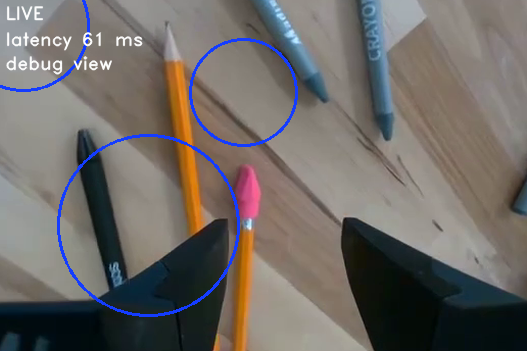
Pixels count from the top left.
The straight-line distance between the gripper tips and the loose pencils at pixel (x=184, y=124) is 6.7 centimeters.
